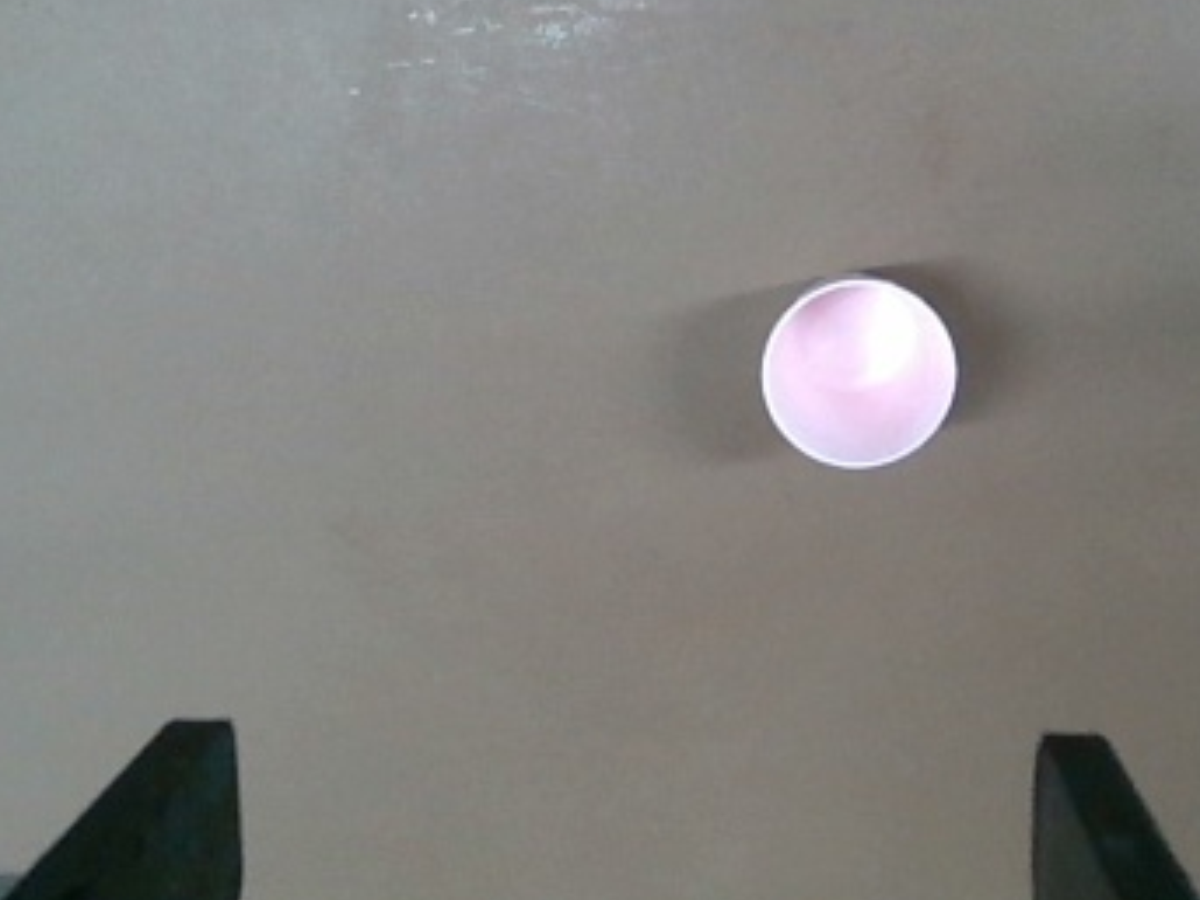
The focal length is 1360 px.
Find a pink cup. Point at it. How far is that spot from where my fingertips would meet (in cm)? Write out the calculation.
Where the fingertips would meet: pixel (639, 808), depth ≈ 16.4 cm
Pink cup: pixel (858, 365), depth ≈ 61.0 cm
Forward = object depth - fingertip depth = 61.0 - 16.4 = 44.6 cm
Right of the fingertips ≈ 7.0 cm
Down from the fingertips ≈ -3.1 cm
Straight-line distance = √(forward² + right² + down²) = √(44.6² + 7.0² + (-3.1)²) = 45.3 cm
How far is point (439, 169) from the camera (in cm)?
61.6
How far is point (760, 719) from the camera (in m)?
0.657
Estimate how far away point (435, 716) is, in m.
0.663
